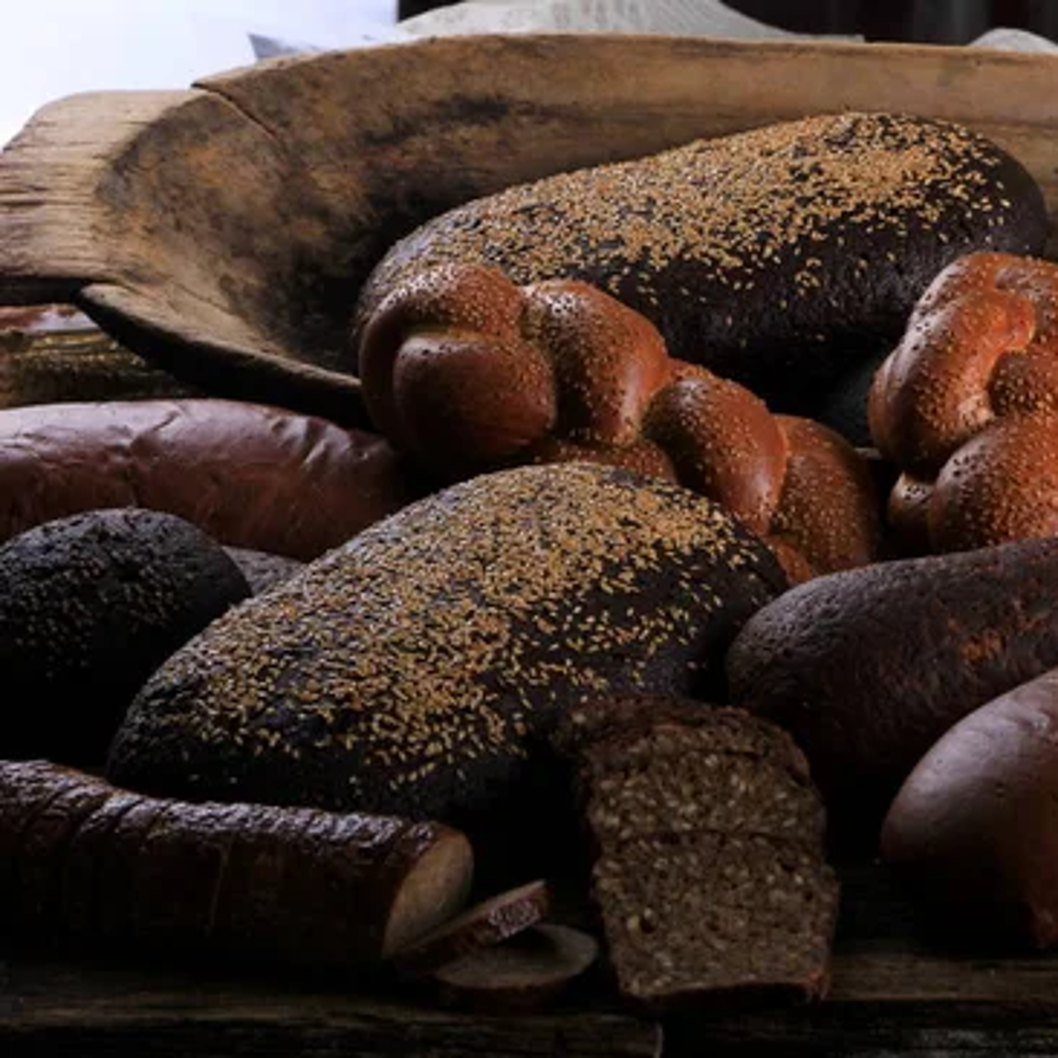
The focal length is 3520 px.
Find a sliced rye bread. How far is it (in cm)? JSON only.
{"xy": [718, 920], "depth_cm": 115.4}
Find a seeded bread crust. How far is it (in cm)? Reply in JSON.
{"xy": [753, 241], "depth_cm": 172.4}
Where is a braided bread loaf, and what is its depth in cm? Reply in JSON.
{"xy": [605, 406], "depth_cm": 145.1}
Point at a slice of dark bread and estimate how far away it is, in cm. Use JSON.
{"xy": [686, 773], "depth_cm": 121.2}
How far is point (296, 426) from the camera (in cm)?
153.3
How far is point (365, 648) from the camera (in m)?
1.25
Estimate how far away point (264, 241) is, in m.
1.91
